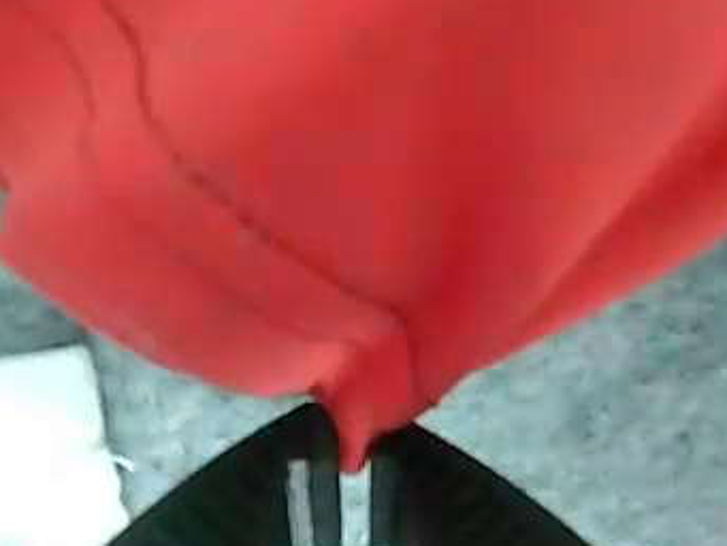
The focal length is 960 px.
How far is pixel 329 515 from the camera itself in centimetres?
11.9

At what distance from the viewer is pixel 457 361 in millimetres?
118

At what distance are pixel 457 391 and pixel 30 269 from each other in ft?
0.189

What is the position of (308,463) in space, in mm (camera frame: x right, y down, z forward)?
(-7, 23, 118)

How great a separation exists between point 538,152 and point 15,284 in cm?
6.3

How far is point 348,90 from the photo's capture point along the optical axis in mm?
99

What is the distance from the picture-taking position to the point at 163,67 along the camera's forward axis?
0.316 ft

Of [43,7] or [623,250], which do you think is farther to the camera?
[623,250]

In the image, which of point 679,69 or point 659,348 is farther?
point 659,348

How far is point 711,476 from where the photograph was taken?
0.149 m

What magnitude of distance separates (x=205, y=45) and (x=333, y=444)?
0.172ft

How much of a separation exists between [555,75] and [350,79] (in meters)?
0.022

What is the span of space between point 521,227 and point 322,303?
0.080 ft

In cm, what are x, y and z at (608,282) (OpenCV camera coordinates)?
(3.1, 0.1, 11.9)

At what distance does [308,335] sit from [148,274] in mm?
20

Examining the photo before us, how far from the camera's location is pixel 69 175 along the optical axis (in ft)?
0.329

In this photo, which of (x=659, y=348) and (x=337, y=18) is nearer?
(x=337, y=18)

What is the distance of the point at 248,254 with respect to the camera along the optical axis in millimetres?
106

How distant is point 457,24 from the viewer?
0.097 m

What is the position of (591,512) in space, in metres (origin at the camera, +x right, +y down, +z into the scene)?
(0.036, 0.038, 0.150)

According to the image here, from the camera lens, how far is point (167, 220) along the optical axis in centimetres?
10.3
